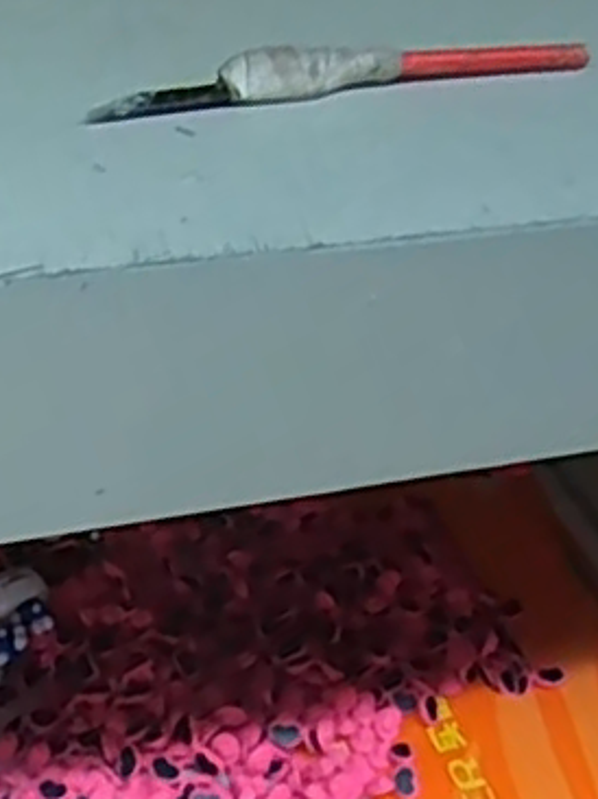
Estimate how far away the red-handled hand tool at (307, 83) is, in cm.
27.2
